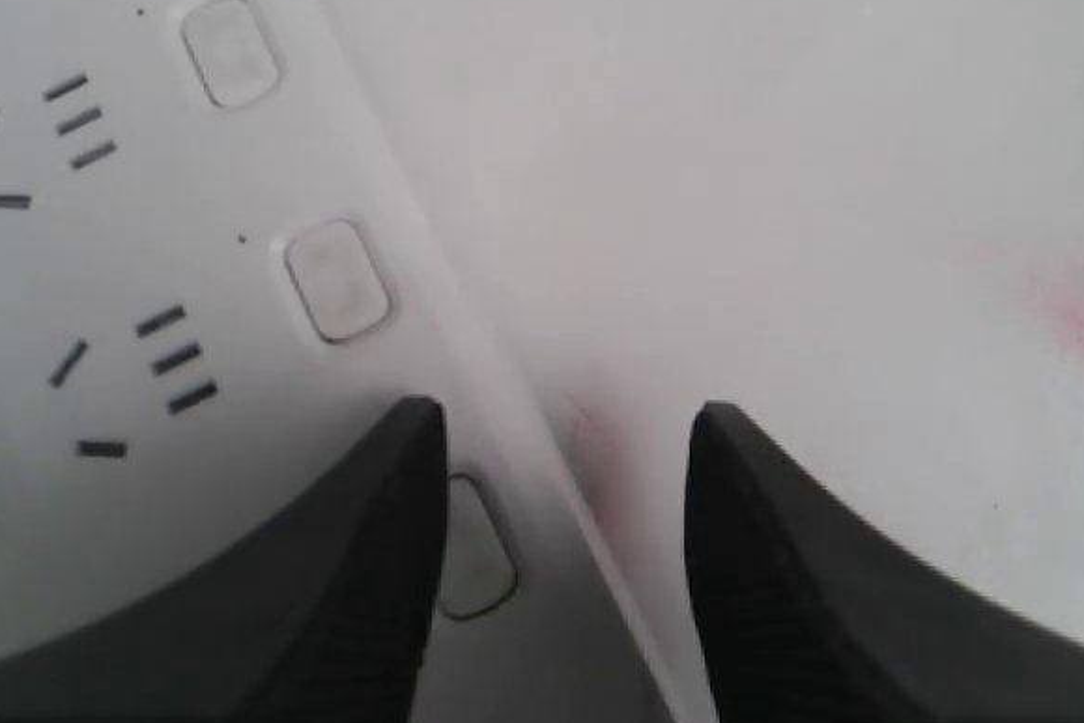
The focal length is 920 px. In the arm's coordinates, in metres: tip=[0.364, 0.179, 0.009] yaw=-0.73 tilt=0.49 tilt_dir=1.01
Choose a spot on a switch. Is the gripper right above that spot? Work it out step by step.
Switch: at (477, 546)
Going straight down, the gripper lands at: (571, 512)
Error right in the picture: about -0.012 m
Error up in the picture: about -0.004 m
Picture right, in the arm's axes = (cos(yaw), sin(yaw)) = (cos(-0.73), sin(-0.73)) = (0.745, -0.667)
Picture up, in the arm's axes = (-sin(yaw), cos(yaw)) = (0.667, 0.745)
Move = error right * picture right + error up * picture up = -0.012 * (0.745, -0.667) + (-0.004) * (0.667, 0.745) = (-0.012, 0.005) m
Target = tip + move = (0.364, 0.179) + (-0.012, 0.005) = (0.352, 0.184) m
Length of the move = sqrt((-0.012)^2 + 0.005^2) = 0.013 m
Lined up (within 0.02 m)? 0.013 < 0.02, so yes
